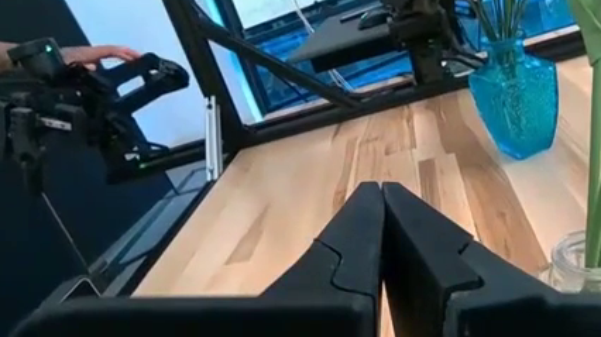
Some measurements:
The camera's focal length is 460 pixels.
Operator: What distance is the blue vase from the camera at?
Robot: 17.7 inches
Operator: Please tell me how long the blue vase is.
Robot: 4.9 inches
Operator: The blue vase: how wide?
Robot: 3.1 inches
